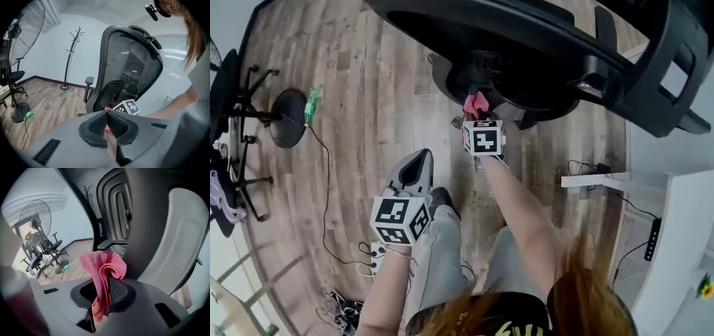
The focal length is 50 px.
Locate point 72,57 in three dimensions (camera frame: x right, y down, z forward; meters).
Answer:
(-0.965, -0.807, 1.199)

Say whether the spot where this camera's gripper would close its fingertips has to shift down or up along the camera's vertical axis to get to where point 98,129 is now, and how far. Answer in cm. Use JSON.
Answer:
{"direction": "down", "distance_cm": 3.0}

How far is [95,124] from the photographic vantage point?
6.7cm

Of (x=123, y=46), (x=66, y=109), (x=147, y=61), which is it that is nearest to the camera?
(x=123, y=46)

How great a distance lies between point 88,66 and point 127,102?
60.49 inches

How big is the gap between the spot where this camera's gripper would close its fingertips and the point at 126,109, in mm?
91

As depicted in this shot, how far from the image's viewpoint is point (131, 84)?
34.9cm

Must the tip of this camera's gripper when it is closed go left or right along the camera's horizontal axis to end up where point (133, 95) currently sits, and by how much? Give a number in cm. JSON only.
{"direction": "right", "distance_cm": 16.7}

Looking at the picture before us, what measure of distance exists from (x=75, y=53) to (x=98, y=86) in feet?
4.946

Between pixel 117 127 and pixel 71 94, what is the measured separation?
1401 millimetres

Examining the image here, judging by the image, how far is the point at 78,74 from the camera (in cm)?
145.3

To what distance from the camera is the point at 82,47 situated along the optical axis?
3.848 ft

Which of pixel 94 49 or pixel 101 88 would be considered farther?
pixel 94 49

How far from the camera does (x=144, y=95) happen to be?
392mm

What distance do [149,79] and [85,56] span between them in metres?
1.577

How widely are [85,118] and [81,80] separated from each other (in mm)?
1673

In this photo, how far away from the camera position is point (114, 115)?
0.264ft

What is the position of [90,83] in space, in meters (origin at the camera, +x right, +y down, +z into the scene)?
(-0.137, -0.009, 0.465)

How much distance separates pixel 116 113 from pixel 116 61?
24.7cm

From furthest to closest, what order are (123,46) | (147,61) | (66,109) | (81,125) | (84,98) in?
(66,109), (84,98), (147,61), (123,46), (81,125)

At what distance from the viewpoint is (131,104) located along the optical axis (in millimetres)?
175

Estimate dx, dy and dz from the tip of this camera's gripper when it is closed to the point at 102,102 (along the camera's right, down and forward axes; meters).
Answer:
(-0.025, 0.093, 0.277)

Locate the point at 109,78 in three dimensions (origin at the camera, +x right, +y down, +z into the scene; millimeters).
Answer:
(26, -37, 309)

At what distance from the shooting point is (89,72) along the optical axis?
153.1 centimetres

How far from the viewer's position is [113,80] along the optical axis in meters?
0.320

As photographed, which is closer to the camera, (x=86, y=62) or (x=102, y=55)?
(x=102, y=55)

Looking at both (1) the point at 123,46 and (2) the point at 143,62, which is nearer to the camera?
(1) the point at 123,46
